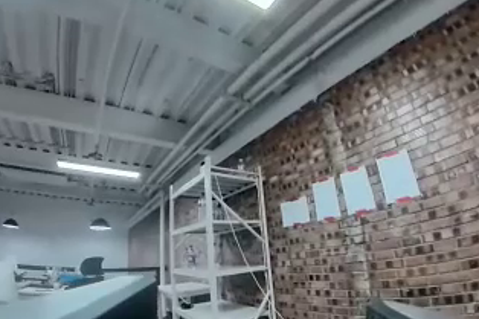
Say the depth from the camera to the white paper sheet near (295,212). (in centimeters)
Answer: From the viewpoint of this photo, the white paper sheet near (295,212) is 192.7 cm away.
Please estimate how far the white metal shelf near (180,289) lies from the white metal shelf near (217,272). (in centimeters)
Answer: The distance from the white metal shelf near (180,289) to the white metal shelf near (217,272) is 128.3 cm.
